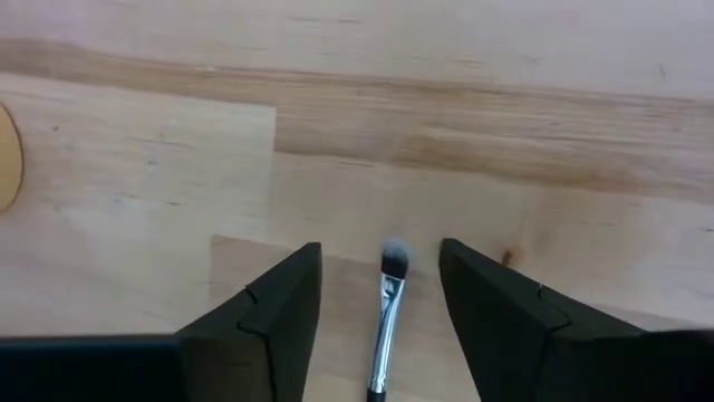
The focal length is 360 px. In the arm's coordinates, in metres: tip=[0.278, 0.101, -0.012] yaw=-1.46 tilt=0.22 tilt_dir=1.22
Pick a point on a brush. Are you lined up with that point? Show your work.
Brush: pixel (388, 318)
Where the gripper would land: (390, 258)
Error right in the picture: about 0.000 m
Error up in the picture: about -0.018 m
Picture right, in the arm's axes = (cos(yaw), sin(yaw)) = (cos(-1.46), sin(-1.46)) = (0.111, -0.994)
Picture up, in the arm's axes = (-sin(yaw), cos(yaw)) = (0.994, 0.111)
Move = error right * picture right + error up * picture up = 0.000 * (0.111, -0.994) + (-0.018) * (0.994, 0.111) = (-0.018, -0.002) m
Goal = tip + move = (0.278, 0.101) + (-0.018, -0.002) = (0.260, 0.099) m
Length of the move = sqrt((-0.018)^2 + (-0.002)^2) = 0.018 m
Lined up (within 0.02 m)? 0.018 < 0.02, so yes
